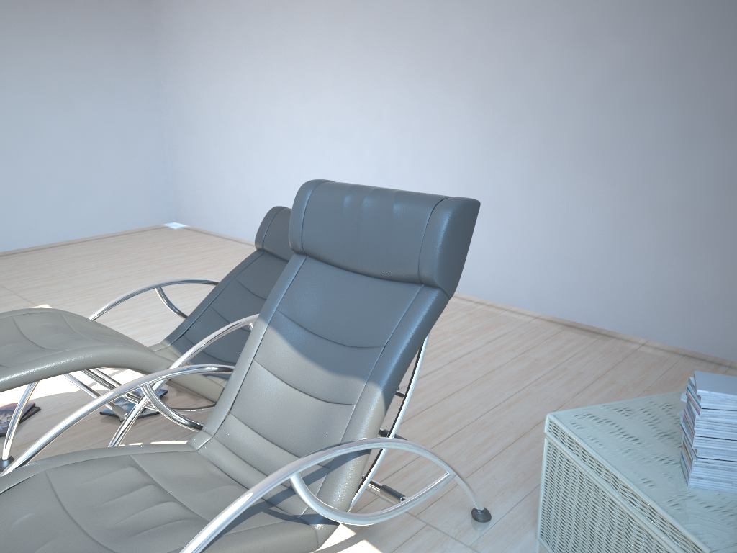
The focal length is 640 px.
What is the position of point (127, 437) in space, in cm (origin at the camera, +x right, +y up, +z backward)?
(-115, -77, -304)

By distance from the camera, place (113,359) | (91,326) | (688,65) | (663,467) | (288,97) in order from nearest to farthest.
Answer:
(663,467) → (113,359) → (91,326) → (688,65) → (288,97)

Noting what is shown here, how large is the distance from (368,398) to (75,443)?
5.86 feet

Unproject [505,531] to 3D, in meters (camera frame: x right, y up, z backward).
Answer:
(0.51, -0.95, -2.38)

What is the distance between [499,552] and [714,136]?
2.61 meters

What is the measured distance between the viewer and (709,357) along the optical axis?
12.5ft

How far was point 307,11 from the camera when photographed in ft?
18.0

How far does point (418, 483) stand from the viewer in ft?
8.76

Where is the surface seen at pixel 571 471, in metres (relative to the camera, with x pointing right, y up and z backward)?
(0.67, -0.64, -2.09)

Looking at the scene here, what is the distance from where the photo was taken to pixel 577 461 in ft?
6.69

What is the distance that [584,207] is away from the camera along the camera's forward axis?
13.6 ft

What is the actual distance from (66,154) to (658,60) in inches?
225

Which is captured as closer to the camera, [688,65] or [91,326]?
[91,326]

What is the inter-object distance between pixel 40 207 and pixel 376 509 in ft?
18.3

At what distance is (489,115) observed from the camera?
177 inches

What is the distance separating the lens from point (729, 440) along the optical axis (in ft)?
5.67

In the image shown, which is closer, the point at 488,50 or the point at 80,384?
the point at 80,384

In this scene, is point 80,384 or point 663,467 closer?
point 663,467

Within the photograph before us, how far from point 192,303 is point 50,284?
146 centimetres

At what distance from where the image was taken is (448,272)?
201 centimetres

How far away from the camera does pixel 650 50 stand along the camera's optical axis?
3.68 m

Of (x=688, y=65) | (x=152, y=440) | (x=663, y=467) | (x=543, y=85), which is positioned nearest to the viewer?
(x=663, y=467)

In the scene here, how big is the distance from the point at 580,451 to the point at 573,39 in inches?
113
